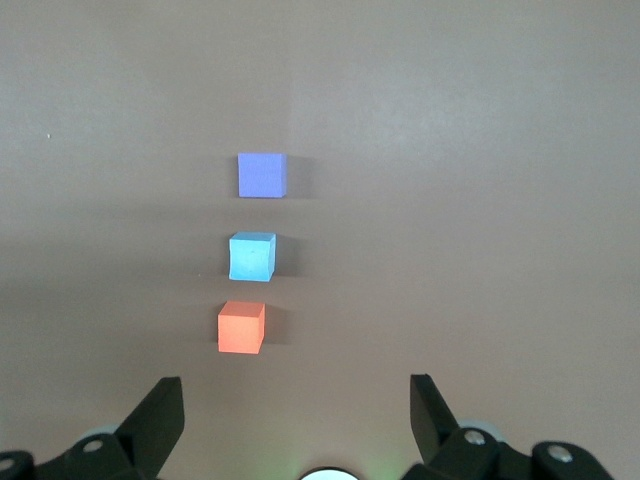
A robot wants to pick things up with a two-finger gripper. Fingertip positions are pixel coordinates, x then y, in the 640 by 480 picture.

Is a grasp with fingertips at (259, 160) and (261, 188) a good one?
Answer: No

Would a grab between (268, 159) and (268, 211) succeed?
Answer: No

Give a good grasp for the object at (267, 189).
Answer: [[237, 174], [293, 175]]

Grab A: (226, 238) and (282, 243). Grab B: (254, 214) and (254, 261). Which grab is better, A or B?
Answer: A

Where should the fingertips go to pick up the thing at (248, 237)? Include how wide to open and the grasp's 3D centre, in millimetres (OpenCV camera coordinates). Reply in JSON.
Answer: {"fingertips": [[228, 253], [279, 256]], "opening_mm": 78, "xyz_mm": [-105, 20, 588]}

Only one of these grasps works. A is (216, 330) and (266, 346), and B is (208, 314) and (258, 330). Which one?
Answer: A

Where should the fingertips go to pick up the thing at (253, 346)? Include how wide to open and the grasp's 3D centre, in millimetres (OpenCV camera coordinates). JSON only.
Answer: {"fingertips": [[216, 330], [270, 326]], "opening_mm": 87, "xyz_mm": [-126, 138, 616]}

